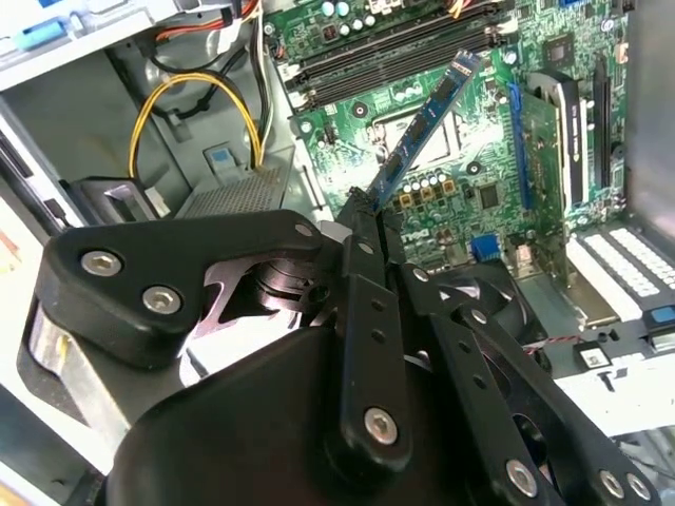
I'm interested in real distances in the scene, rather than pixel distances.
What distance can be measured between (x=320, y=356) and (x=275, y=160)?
0.263 metres

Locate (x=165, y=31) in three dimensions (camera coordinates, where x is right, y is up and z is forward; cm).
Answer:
(-10.3, 13.3, 25.0)

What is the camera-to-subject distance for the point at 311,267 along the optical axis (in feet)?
0.366

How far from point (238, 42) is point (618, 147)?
11.76 inches

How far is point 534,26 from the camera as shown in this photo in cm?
28.5

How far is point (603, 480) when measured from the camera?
0.076 m

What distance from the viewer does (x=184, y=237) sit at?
0.088 m

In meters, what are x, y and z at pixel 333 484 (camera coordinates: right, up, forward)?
(0.000, -0.033, 0.060)

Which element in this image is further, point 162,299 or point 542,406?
point 542,406

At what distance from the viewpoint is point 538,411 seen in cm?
9.5

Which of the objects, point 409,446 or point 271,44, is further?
point 271,44

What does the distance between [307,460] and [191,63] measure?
1.037ft

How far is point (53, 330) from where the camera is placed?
7.1 cm

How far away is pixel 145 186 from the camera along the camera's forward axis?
28.3 cm

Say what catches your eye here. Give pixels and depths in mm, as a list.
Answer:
- green motherboard [343,148]: 332 mm

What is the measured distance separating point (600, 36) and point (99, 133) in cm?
34.1

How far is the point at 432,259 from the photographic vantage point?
387 millimetres

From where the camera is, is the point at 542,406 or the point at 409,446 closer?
the point at 409,446
